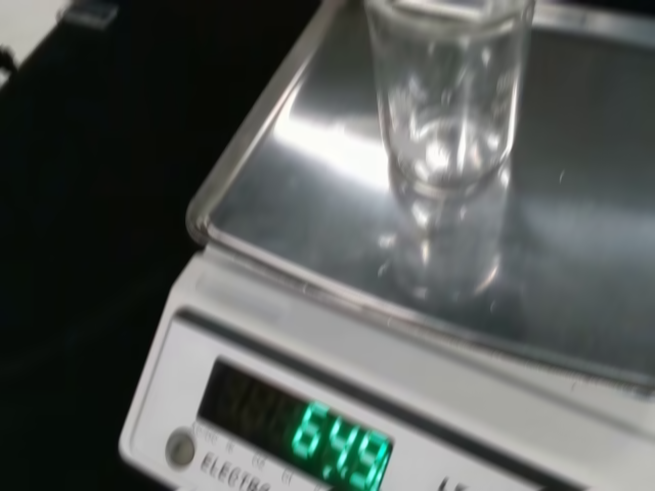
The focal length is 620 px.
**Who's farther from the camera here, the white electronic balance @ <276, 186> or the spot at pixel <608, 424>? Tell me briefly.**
I'd go with the white electronic balance @ <276, 186>.

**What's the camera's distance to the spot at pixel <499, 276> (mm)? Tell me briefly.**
It's 219 millimeters away.

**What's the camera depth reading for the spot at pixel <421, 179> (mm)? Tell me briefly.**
243 millimeters or so.

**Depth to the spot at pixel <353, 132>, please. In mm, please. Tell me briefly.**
Roughly 259 millimeters from the viewpoint.

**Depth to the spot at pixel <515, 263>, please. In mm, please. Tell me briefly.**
Looks like 220 millimeters.

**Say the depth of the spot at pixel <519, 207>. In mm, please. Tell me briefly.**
230 millimeters.

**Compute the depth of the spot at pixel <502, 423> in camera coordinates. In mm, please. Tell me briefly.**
Roughly 208 millimeters.

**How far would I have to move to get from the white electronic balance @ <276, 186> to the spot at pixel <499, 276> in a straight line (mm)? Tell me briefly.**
It comes to 94 millimeters.

